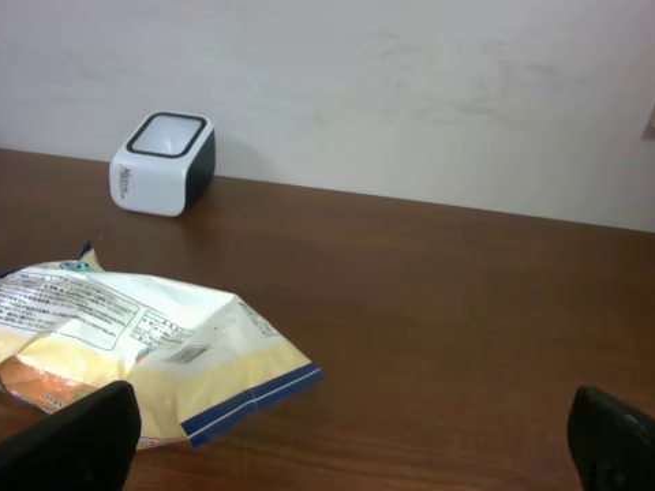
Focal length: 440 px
(1) sideways move needed to align with the barcode @ (187, 353) in inches? Tell me briefly.
Solution: 3.8 inches left.
(2) how far in front of the tool tip is the barcode @ (187, 353), along the approach
Measure in inches. Tell me briefly.
Solution: Looks like 5.2 inches.
